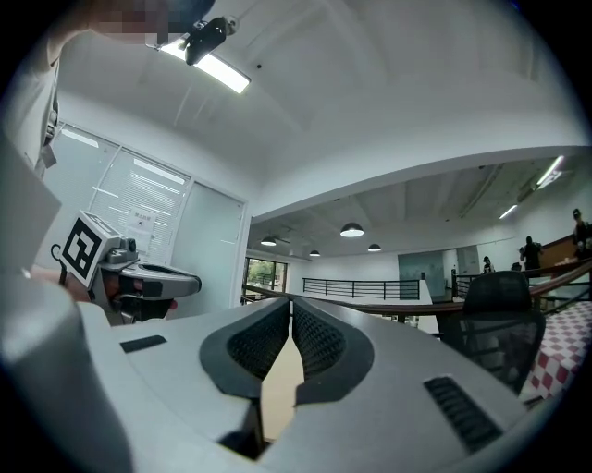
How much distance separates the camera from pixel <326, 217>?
562.0 cm
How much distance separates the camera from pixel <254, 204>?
247.2 cm
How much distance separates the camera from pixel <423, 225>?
491.8 cm
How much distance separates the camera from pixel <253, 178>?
252.8 cm
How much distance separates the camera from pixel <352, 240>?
693.5 cm
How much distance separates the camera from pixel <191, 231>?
163.2 cm
